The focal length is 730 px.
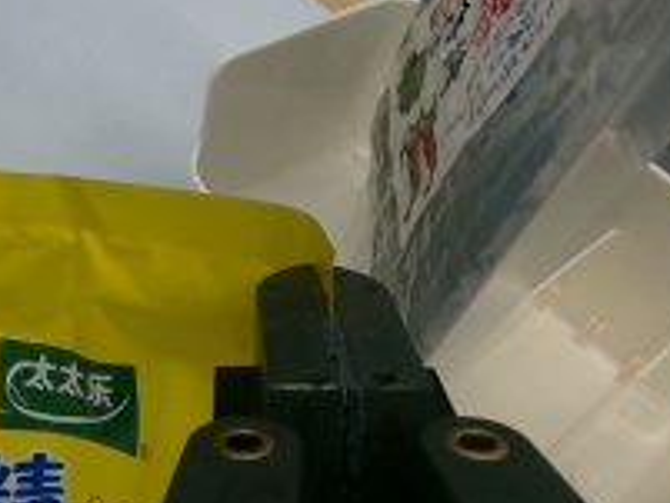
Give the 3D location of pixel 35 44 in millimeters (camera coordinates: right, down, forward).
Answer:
(-174, -120, 406)

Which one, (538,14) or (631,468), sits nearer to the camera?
(538,14)

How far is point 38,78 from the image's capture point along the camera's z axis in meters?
0.389

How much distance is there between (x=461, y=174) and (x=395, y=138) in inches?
3.00

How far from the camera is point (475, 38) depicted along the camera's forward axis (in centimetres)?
23.6

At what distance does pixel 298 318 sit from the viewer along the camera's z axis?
0.328ft

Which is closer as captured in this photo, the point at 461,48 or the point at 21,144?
the point at 461,48

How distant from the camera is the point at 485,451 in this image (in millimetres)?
74

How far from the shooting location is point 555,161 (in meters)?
0.183

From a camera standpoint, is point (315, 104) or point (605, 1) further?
point (315, 104)

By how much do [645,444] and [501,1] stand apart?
0.210 meters

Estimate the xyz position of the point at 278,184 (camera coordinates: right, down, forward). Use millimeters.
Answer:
(-30, -34, 373)

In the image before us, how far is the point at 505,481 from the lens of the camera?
0.221 feet

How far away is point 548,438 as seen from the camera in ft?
1.050

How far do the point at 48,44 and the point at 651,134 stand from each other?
0.353 m

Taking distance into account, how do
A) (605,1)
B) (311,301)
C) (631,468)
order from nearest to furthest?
(311,301) → (605,1) → (631,468)

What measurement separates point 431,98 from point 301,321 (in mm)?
181

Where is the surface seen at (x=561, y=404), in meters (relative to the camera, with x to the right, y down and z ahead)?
(0.100, 0.069, 0.333)

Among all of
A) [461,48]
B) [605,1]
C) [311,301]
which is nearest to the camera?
[311,301]

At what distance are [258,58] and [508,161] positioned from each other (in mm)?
142

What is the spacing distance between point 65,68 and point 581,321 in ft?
1.000

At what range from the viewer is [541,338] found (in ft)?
1.161

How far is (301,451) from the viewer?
0.235ft
